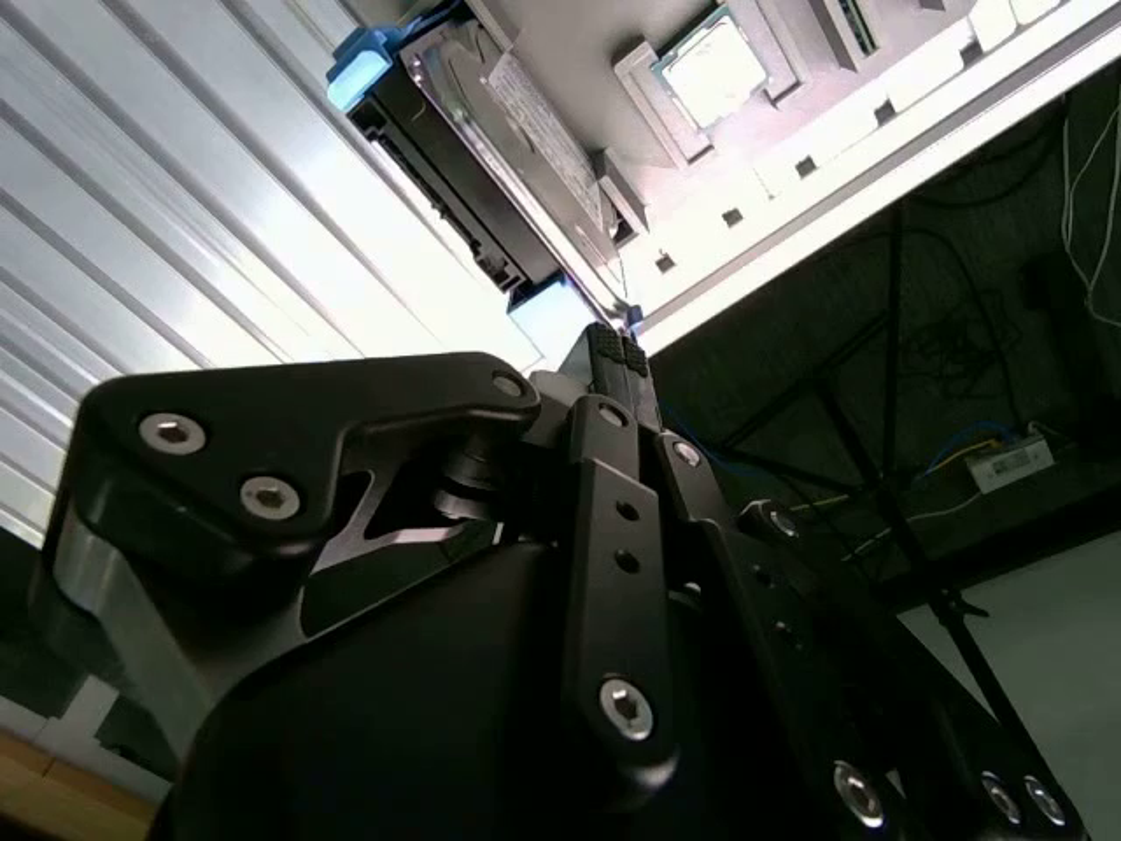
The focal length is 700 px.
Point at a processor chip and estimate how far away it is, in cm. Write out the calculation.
Position in the image: (713, 70)
Opposite edges: (689, 37), (738, 108)
Apparent size = sqrt((738 - 689)^2 + (108 - 37)^2) = 86 px
Actual size: about 3.5 cm
Distance from the camera = focal length * actual size / apparent size = 700 * 3.5 / 86 = 28.5 cm
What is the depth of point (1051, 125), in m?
1.104
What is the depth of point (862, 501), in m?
1.546
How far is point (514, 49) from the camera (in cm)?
29.3
